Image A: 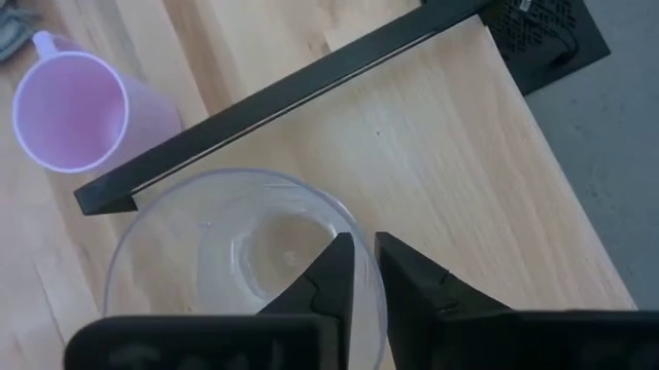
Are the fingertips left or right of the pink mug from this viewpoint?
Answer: right
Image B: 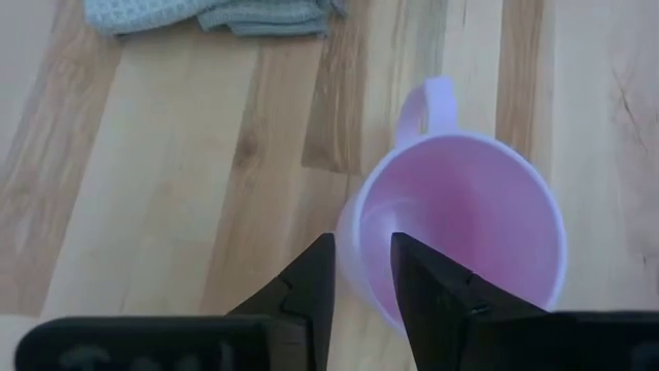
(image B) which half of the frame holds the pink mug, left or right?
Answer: right
